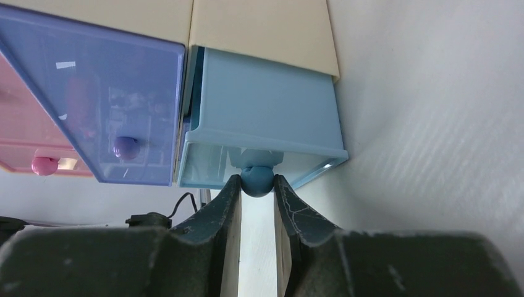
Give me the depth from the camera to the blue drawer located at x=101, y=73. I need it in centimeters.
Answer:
13.0cm
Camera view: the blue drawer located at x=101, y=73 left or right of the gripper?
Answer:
Left
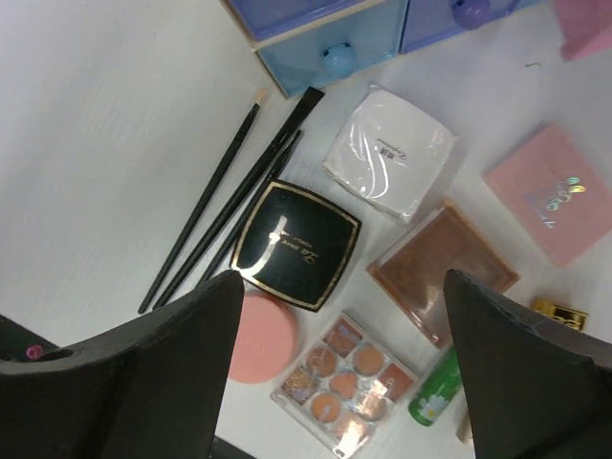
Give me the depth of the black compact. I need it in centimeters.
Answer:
24.7cm
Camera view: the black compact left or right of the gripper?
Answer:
Left
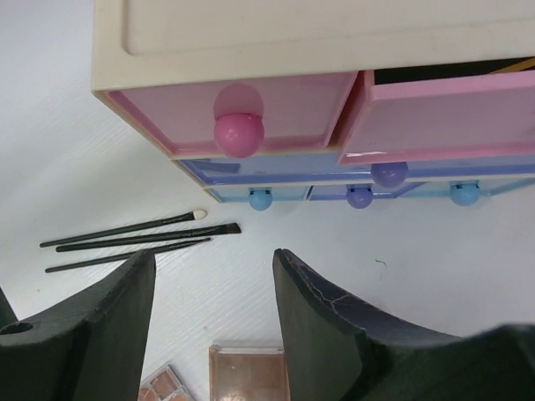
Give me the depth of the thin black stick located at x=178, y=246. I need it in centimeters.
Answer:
34.7cm
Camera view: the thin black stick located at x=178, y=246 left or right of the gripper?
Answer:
Left
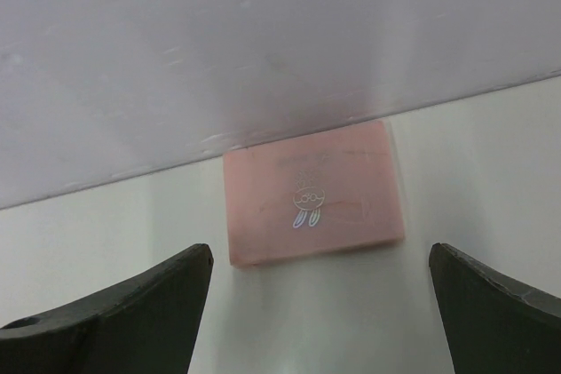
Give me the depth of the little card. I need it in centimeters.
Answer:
15.4cm
